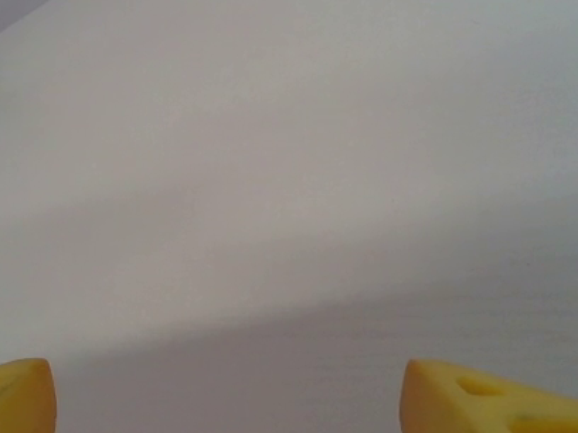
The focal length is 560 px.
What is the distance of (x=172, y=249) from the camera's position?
258 mm

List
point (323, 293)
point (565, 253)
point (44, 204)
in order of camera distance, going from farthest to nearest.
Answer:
point (44, 204), point (323, 293), point (565, 253)

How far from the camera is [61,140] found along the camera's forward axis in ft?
1.246

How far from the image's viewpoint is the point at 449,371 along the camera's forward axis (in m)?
0.090

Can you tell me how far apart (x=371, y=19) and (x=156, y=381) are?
188 millimetres

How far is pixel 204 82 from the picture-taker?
1.023ft

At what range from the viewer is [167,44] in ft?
1.183

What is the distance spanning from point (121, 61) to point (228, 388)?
273 millimetres

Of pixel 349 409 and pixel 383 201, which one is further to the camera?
pixel 383 201

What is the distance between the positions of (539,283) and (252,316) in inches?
3.91

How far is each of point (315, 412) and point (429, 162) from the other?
95mm

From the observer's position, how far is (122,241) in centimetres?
28.2

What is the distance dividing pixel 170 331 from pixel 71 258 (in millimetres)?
101

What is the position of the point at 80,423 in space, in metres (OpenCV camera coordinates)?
(-0.090, 0.090, 0.237)

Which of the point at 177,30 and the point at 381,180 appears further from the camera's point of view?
the point at 177,30

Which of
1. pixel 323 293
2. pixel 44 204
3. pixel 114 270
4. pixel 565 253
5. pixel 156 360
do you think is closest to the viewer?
pixel 565 253

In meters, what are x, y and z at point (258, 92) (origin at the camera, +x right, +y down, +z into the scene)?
(-0.016, -0.064, 0.280)

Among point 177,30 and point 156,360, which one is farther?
point 177,30

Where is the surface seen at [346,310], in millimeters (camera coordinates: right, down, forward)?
(19, 32, 195)

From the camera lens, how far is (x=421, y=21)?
0.240m

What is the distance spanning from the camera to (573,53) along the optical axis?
0.637ft

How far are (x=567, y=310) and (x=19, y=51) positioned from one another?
55.7 cm

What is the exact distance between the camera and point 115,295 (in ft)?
0.872
